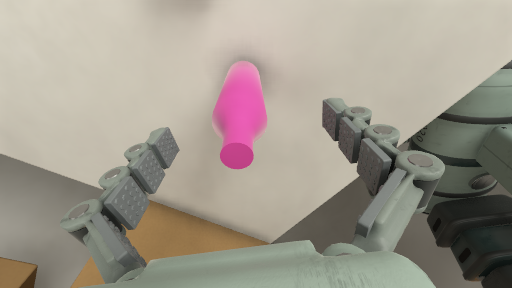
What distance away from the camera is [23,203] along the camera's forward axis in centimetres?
101.6

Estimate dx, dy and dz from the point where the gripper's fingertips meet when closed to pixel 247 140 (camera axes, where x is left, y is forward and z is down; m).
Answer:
(-0.002, -0.023, 0.012)

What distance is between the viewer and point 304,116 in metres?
0.33

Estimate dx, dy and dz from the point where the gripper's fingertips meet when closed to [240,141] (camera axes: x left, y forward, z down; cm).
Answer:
(0.2, -2.9, 1.2)

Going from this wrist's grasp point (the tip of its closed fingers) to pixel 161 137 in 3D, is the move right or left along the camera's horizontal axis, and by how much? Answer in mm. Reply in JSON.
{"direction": "left", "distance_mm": 59}

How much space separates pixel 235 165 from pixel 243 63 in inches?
6.91

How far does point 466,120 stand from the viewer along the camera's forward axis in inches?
18.32

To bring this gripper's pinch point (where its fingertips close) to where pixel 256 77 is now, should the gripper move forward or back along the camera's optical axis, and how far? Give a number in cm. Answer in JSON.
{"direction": "forward", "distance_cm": 7.5}

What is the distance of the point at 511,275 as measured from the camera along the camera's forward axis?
0.42 metres

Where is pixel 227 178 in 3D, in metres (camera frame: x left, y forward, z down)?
(0.060, 0.404, 0.073)

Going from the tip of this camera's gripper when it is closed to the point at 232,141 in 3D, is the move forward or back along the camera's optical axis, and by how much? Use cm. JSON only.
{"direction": "back", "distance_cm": 2.9}

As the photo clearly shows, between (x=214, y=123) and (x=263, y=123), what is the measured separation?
4.1 cm

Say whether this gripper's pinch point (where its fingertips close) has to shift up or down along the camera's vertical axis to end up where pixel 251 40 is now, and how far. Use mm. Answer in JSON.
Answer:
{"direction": "up", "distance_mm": 128}

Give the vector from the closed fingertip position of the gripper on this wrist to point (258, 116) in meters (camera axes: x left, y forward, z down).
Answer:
(-0.009, 0.004, -0.008)

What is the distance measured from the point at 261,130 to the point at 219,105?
40 mm

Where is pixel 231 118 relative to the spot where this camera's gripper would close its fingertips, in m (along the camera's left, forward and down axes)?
(0.011, -0.006, -0.005)

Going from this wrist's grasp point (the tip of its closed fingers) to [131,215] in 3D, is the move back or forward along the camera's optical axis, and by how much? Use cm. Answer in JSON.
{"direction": "back", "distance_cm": 5.2}

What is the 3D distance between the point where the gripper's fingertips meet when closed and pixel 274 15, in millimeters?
184

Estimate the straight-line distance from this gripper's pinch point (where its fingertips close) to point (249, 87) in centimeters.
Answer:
4.6

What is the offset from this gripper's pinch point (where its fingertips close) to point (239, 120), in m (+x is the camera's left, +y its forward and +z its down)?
(0.005, -0.008, -0.003)
